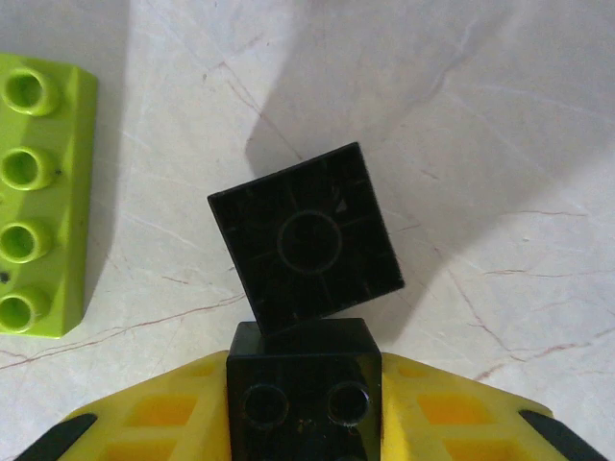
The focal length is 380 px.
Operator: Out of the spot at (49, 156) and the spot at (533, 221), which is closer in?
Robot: The spot at (49, 156)
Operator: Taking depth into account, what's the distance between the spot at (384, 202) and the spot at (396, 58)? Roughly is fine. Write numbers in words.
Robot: Four centimetres
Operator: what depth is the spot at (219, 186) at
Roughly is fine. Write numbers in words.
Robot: Ten centimetres
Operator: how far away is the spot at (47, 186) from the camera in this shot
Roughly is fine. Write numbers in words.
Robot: Eight centimetres
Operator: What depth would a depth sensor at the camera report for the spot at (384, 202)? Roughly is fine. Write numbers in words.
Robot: Ten centimetres
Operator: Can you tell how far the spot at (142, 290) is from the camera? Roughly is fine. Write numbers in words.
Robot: Ten centimetres
